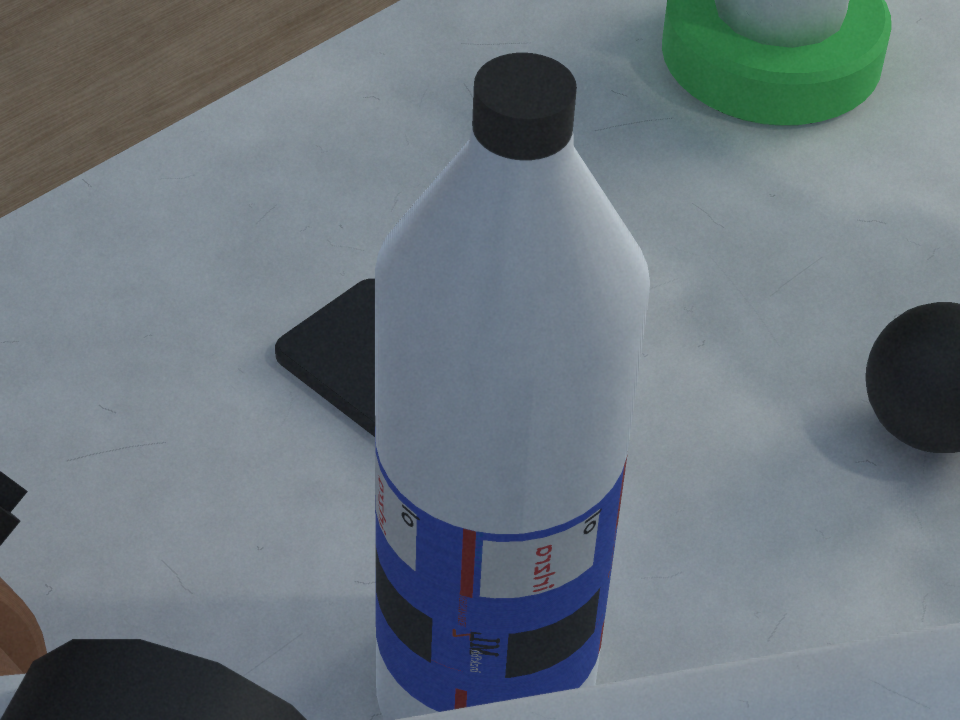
What's the as-the-crow-flies distance from pixel <464, 575> to the bottle at <502, 408>? Answer in a sentence.
The estimated distance from the bottle at <502, 408> to pixel <464, 575> is 8.9 cm.
Find the distance between pixel <913, 117> and pixel <580, 321>. Answer in a sentence.
From pixel <913, 117> to pixel <580, 321> it is 50.3 cm.
What's the difference between how far pixel <446, 684> is and how far the bottle at <502, 408> is from the camera? Answer in a sentence.
Depth-wise, pixel <446, 684> exceeds the bottle at <502, 408> by 11.8 cm.
